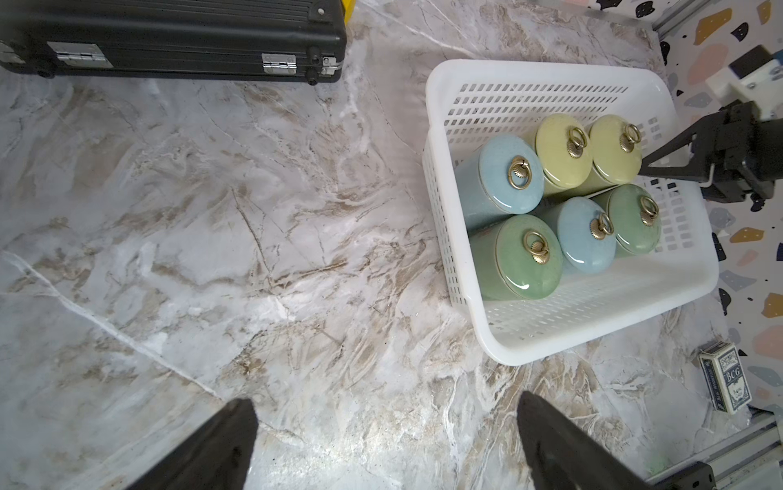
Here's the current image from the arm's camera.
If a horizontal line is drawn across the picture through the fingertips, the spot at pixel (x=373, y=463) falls below it.
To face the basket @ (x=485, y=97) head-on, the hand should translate 10 centimetres to the right and 9 centimetres up.
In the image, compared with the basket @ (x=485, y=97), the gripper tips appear lower.
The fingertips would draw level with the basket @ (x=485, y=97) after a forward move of 26 centimetres.
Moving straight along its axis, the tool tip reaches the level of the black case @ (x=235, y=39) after 24 centimetres.
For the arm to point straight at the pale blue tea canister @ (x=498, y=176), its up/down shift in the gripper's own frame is 3 centimetres up.
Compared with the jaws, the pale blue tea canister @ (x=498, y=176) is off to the right.
